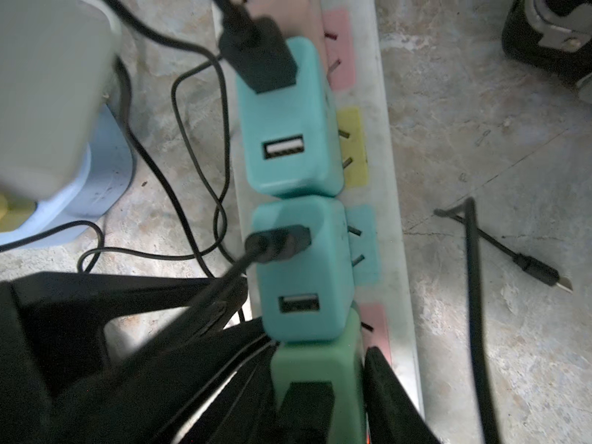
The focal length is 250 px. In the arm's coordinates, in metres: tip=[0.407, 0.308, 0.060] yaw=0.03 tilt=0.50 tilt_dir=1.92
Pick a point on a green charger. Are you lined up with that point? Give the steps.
Green charger: at (318, 368)
Going straight down, the gripper lands at: (319, 361)
Offset right in the picture ≈ 0.003 m
Offset up in the picture ≈ 0.010 m, ignoring height (the point only appears below the landing spot because of the viewpoint)
Picture right, in the arm's axes = (cos(yaw), sin(yaw)) = (cos(0.03), sin(0.03)) = (1.000, 0.030)
Picture up, in the arm's axes = (-sin(yaw), cos(yaw)) = (-0.030, 1.000)
Move = offset right · picture right + offset up · picture up = 0.003 · (1.000, 0.030) + 0.010 · (-0.030, 1.000) = (0.003, 0.010) m
New position = tip + move = (0.407, 0.308) + (0.003, 0.010) = (0.410, 0.318) m
Length of the move = √(0.003² + 0.010²) = 0.010 m
Lined up (within 0.02 m)? 0.010 < 0.02, so yes
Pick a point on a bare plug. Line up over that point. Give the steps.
Bare plug: at (533, 269)
Going straight down, the gripper lands at: (319, 361)
Offset right in the picture ≈ 0.103 m
Offset up in the picture ≈ 0.028 m
Picture right, in the arm's axes = (cos(yaw), sin(yaw)) = (cos(0.03), sin(0.03)) = (1.000, 0.030)
Picture up, in the arm's axes = (-sin(yaw), cos(yaw)) = (-0.030, 1.000)
Move = offset right · picture right + offset up · picture up = 0.103 · (1.000, 0.030) + 0.028 · (-0.030, 1.000) = (0.102, 0.031) m
New position = tip + move = (0.407, 0.308) + (0.102, 0.031) = (0.509, 0.339) m
Length of the move = √(0.102² + 0.031²) = 0.107 m
Lined up before moving (within 0.02 m)? 0.107 ≥ 0.02, so no
